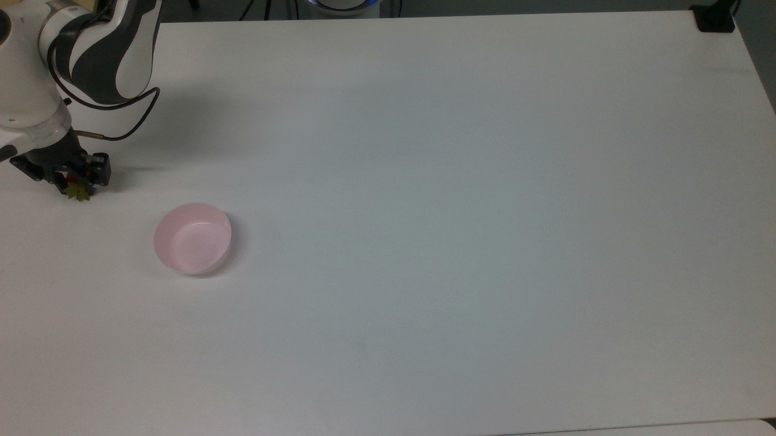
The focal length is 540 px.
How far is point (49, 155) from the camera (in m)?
0.767
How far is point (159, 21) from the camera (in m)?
0.711
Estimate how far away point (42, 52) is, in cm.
67.5
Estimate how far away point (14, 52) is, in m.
0.621
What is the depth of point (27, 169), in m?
0.837
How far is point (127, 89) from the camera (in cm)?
69.3
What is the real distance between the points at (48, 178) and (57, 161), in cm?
10.2
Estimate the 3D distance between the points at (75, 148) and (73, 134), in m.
0.020
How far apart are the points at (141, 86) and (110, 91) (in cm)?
4.1
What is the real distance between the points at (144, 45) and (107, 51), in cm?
4.9
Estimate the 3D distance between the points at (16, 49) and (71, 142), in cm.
18.8
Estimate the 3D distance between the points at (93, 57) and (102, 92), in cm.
4.4
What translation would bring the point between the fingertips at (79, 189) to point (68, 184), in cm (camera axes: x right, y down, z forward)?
-1.8, -0.8, -0.3
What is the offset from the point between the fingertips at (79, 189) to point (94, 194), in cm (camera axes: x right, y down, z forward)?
2.6, 0.7, -0.3
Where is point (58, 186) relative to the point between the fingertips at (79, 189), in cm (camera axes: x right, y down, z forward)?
-1.7, -0.3, -3.1
